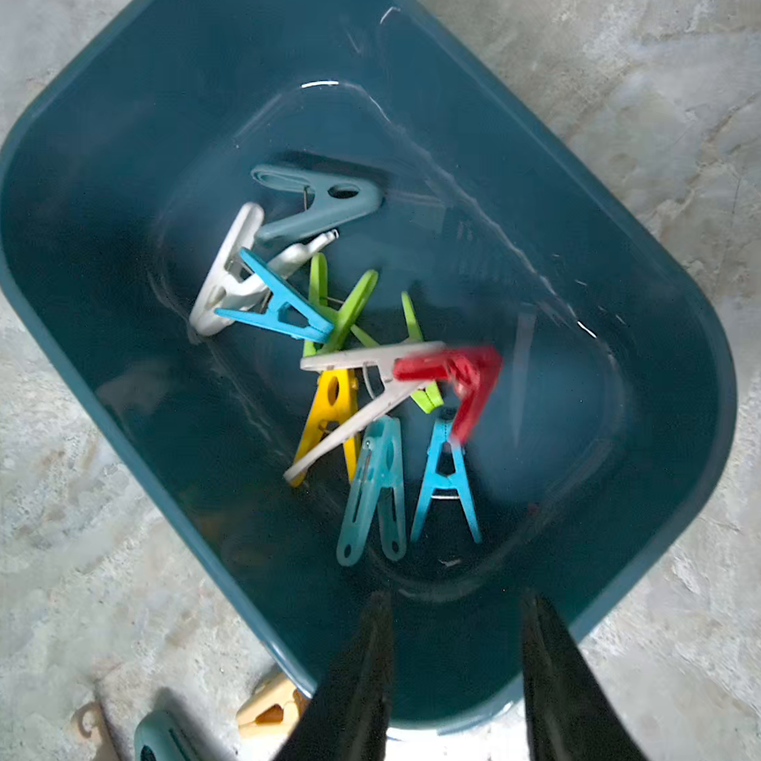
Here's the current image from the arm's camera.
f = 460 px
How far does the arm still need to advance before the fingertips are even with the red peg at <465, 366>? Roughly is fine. Around 0.10 m.
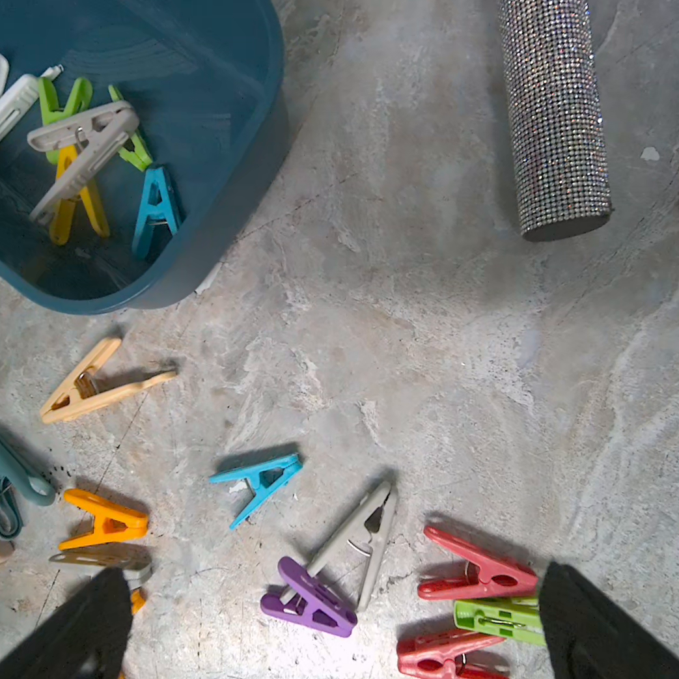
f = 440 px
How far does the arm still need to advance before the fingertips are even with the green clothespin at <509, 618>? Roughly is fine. Around 0.07 m.
